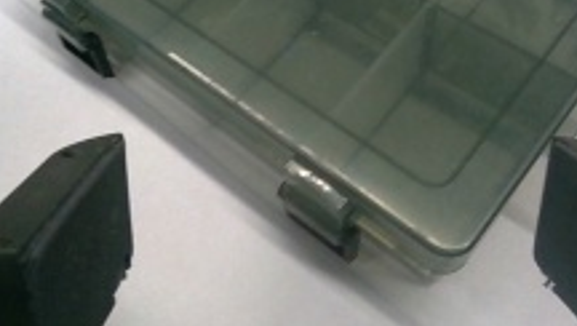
From where this photo was taken, how far away is point [572, 156]? Tell me briefly. Answer: The depth at point [572, 156] is 9.2 cm.
Give me the depth of point [415, 97]. Tell me briefly. Answer: The camera is separated from point [415, 97] by 21.2 cm.
Which one is closer to the lens, point [65, 12] or point [249, 84], in this image? Use a full sentence. Answer: Between point [249, 84] and point [65, 12], the nearer to the camera turns out to be point [249, 84].
What is the depth value of point [255, 255]? Tell me briefly. Answer: The z-distance from the camera to point [255, 255] is 19.9 cm.
Say the depth of point [367, 276]. Tell me briefly. Answer: Point [367, 276] has a depth from the camera of 19.1 cm.
Estimate the camera's range to point [508, 121]. Tell me briefly. Answer: Point [508, 121] is at a depth of 15.6 cm.
Tell me the distance between point [367, 276] and point [255, 255]. Tell me briefly. Answer: Going straight from point [367, 276] to point [255, 255] covers 3.8 cm.
